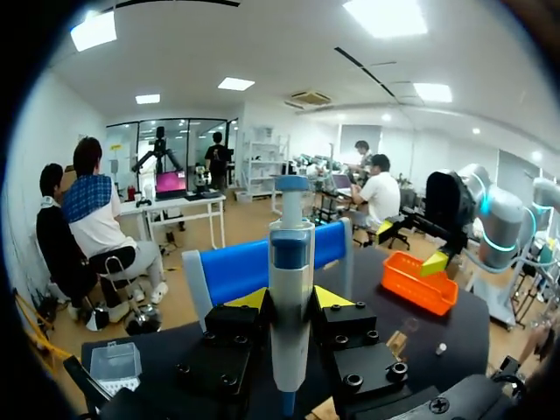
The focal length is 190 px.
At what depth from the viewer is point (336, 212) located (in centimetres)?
291.0

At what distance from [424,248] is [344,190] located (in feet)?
6.083

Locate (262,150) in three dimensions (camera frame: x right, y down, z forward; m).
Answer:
(-0.684, -1.837, 4.713)

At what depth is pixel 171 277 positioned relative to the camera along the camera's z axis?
1541 mm

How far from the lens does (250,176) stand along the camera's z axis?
4.384 metres

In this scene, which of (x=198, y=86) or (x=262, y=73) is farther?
(x=198, y=86)

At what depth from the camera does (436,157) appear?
351.7cm

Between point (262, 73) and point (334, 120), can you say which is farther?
point (334, 120)

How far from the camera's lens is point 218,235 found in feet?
8.462

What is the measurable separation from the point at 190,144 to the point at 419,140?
6.548 metres

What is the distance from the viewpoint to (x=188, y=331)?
334 mm

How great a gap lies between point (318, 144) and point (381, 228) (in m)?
6.213

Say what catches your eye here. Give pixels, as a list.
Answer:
- clear tip box (116,360)

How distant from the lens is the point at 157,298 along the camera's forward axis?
46.30 inches

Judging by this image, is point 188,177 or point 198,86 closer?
point 198,86

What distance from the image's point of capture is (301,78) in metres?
2.590

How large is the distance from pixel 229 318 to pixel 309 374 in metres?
0.343

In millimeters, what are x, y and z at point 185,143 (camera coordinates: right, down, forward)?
(-3023, -2231, 4555)
